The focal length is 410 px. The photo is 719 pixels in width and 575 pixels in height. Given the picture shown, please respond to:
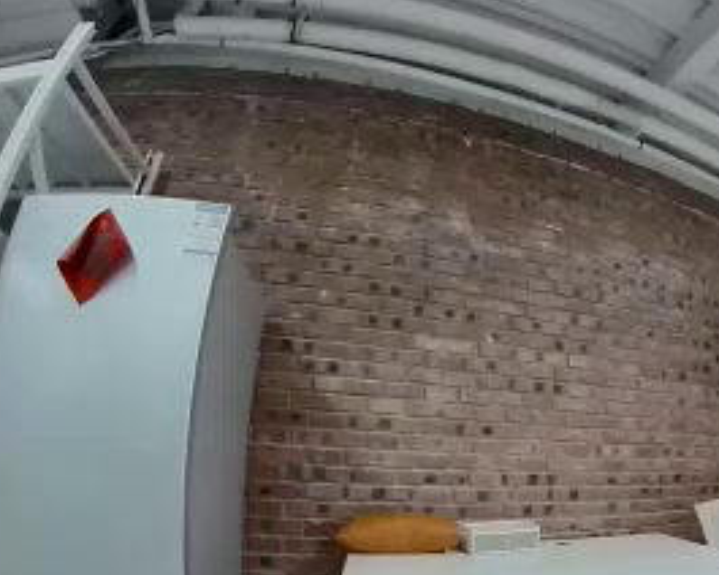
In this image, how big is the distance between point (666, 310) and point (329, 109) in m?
1.737

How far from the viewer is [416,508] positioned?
1246mm

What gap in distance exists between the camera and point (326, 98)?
1847mm

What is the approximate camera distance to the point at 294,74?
1.894 m

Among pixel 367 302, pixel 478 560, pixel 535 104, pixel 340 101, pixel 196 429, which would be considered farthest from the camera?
pixel 340 101

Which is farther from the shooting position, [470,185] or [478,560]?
[470,185]

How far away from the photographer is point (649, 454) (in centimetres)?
129.2

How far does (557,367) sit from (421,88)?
53.41 inches

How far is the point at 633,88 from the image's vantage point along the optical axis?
4.746 feet

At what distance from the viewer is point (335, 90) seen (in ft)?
6.122

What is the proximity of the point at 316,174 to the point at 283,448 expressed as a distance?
1.006 meters

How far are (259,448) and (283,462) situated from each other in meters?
0.090

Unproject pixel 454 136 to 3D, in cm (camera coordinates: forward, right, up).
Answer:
(180.5, 37.3, 66.7)

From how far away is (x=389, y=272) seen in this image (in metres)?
1.552

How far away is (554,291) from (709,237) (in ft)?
3.741

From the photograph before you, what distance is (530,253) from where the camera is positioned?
1.607 meters

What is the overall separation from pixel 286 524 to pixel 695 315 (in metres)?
2.010

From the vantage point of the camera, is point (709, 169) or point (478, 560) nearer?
point (478, 560)

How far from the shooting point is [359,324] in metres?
1.481

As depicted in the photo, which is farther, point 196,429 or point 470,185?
point 470,185

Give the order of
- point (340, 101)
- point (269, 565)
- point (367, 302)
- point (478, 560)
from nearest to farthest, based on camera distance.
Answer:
point (478, 560) < point (269, 565) < point (367, 302) < point (340, 101)

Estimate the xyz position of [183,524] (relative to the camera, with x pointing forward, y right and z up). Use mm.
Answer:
(716, -358, -406)

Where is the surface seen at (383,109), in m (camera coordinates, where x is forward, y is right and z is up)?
(1.838, 0.070, 0.763)
